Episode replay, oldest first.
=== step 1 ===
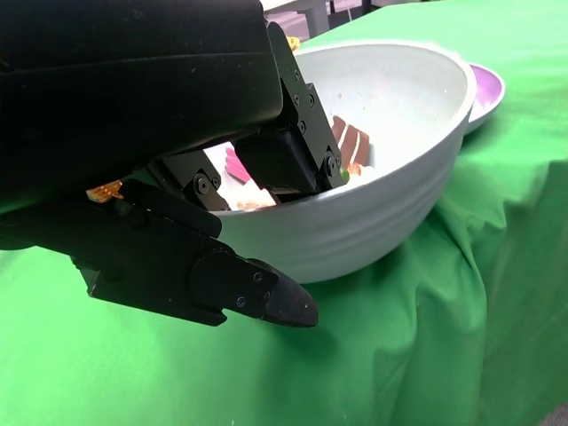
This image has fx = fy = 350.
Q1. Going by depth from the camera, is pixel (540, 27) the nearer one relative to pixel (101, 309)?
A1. no

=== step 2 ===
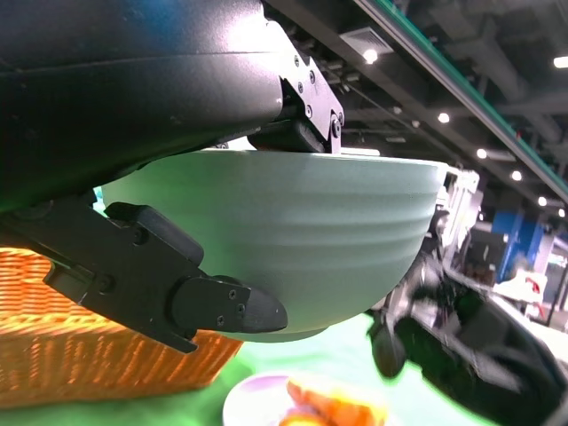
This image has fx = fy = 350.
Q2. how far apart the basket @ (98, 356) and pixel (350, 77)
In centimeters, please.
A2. 497.0

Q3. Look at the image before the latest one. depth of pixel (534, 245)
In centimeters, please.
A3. 27.6

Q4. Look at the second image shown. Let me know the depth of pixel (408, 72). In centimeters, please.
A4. 435.8

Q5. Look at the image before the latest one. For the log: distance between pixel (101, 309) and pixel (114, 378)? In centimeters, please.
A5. 6.4

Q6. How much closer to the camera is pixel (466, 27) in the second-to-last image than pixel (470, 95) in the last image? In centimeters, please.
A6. 356.9

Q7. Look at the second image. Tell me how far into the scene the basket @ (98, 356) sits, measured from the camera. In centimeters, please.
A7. 28.1

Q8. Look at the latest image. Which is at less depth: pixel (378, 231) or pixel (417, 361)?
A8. pixel (378, 231)

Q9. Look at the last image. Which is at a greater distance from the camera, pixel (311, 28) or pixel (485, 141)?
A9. pixel (485, 141)

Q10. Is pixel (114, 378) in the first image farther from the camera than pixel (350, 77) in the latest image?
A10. no

